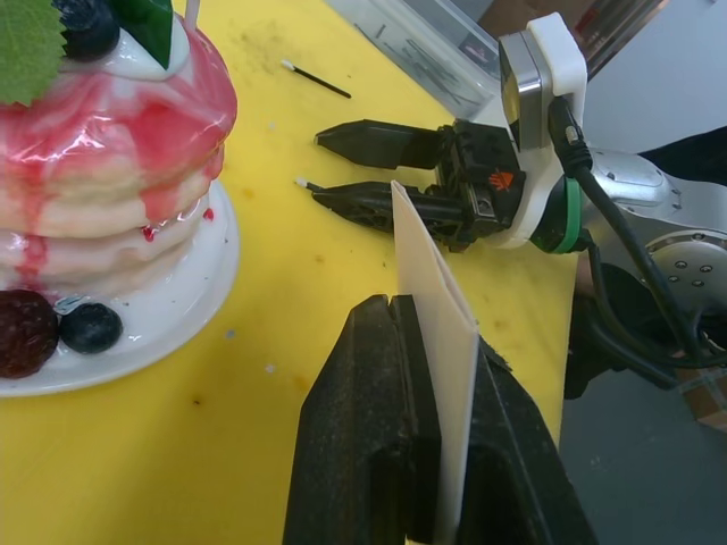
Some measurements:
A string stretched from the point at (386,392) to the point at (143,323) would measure 3 in.
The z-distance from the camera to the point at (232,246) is 6 in.
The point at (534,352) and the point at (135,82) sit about 9 in from each other.
